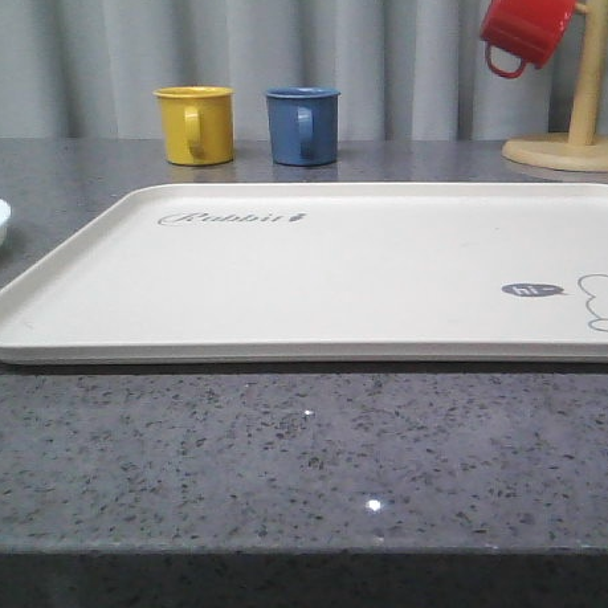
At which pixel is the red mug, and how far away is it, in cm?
(533, 27), 60.5 cm
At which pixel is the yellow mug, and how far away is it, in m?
(196, 121), 0.605 m
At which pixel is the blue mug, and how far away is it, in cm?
(304, 119), 60.5 cm
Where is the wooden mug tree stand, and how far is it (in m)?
(583, 150), 0.663 m
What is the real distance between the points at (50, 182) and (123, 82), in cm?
15.8
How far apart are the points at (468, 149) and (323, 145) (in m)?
0.27
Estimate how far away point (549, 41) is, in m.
0.61
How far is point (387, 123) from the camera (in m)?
0.82
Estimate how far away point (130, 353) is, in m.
0.26
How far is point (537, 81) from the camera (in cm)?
74.7
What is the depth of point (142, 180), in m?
0.79
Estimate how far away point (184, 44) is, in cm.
77.8
